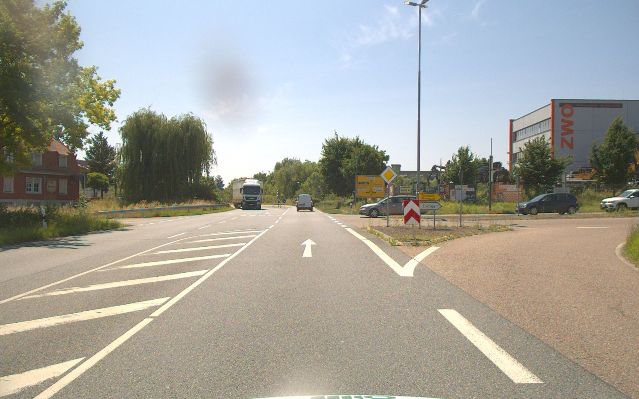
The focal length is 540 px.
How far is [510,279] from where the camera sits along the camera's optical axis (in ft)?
32.8

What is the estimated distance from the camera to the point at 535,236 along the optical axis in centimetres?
2095

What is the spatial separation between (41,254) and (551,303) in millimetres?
13573

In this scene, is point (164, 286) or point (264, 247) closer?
point (164, 286)

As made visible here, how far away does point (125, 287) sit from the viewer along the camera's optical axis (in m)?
9.36

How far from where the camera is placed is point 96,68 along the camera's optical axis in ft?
87.8

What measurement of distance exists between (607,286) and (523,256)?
4391 millimetres

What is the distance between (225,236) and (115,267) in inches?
337

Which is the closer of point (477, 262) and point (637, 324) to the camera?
point (637, 324)

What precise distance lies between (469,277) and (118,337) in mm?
6758

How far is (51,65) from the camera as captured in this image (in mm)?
20732

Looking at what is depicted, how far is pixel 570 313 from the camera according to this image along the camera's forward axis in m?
7.34

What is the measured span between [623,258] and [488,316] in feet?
29.0

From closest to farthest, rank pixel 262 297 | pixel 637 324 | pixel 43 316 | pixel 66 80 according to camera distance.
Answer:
pixel 637 324, pixel 43 316, pixel 262 297, pixel 66 80

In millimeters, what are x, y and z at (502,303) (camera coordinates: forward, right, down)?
(7865, 2597, 1497)

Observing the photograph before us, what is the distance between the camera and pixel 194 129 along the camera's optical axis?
2984 inches

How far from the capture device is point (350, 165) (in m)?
70.9

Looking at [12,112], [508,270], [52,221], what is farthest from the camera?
[52,221]

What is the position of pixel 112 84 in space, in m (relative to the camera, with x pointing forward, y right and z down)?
(28.25, -11.15, -5.60)

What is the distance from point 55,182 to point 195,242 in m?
67.5

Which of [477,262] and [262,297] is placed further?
[477,262]

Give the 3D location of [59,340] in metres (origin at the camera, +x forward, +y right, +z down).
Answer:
(5.89, -2.91, 1.51)

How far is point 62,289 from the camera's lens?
9176 millimetres
